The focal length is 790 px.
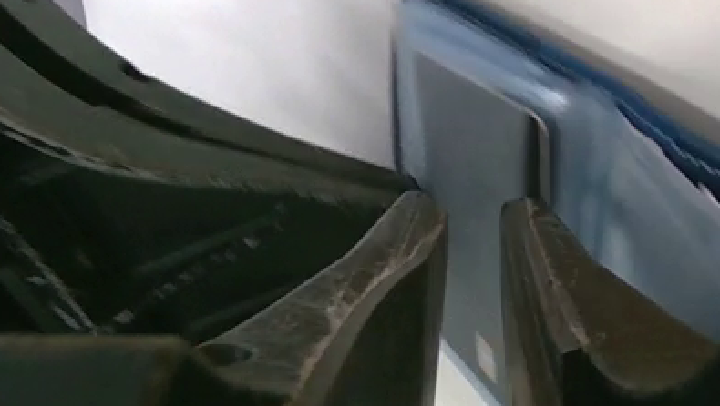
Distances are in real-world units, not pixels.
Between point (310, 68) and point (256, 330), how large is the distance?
0.210 m

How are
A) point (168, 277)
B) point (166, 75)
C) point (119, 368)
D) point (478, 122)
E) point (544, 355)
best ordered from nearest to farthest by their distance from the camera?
1. point (119, 368)
2. point (544, 355)
3. point (478, 122)
4. point (168, 277)
5. point (166, 75)

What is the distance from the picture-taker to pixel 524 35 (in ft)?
0.553

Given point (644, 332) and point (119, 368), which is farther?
point (644, 332)

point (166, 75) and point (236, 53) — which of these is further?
point (166, 75)

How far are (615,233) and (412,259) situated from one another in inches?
2.25

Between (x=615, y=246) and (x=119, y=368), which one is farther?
(x=615, y=246)

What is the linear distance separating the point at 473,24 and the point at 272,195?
2.44 inches

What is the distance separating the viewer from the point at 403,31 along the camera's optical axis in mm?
207

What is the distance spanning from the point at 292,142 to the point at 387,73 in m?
0.048

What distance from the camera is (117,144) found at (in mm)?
178

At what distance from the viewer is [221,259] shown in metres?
0.199

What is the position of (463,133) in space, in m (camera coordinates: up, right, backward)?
(0.016, 0.025, -0.183)

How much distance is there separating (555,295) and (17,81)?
128mm

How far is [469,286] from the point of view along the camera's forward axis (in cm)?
19.8

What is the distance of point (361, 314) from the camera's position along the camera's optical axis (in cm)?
8.7

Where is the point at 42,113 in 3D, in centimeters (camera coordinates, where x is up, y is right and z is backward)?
(1.9, -6.4, -17.1)

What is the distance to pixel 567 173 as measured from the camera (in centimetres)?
15.2

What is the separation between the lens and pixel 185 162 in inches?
7.24

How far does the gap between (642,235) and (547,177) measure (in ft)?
0.082

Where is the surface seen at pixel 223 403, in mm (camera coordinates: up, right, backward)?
(-9, -6, -38)

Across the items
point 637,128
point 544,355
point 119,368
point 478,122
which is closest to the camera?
point 119,368

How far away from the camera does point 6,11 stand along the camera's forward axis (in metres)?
0.182
